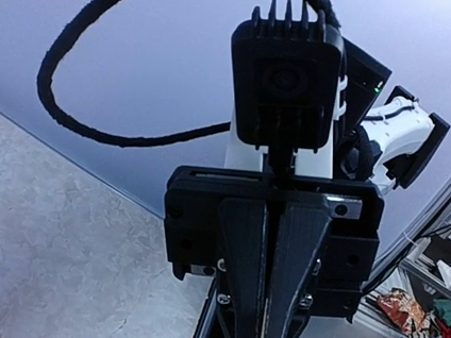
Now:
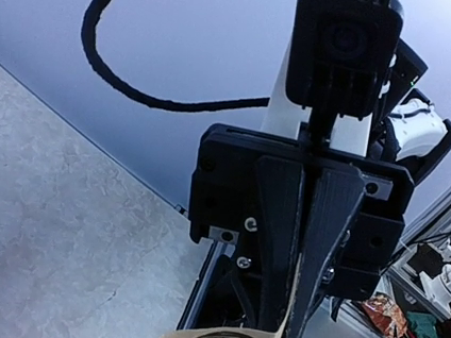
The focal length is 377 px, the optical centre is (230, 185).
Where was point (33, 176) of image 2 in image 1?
[37, 217]
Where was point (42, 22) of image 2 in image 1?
[30, 64]
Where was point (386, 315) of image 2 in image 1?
[403, 310]
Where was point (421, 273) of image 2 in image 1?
[439, 262]
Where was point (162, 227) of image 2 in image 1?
hidden
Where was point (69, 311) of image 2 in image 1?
out of view
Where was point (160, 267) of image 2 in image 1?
[168, 290]
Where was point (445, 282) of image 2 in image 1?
out of view
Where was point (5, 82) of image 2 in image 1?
[2, 127]
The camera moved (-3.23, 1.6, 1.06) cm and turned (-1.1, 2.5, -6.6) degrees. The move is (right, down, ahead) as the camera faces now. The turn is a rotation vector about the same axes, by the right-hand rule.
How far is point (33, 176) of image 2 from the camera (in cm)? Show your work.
In image 1: (37, 217)
Lens distortion: too large to triangulate
Depth: about 50.3 cm
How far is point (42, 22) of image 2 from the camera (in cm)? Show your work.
In image 1: (30, 64)
Lens distortion: too large to triangulate
Depth: about 64.5 cm
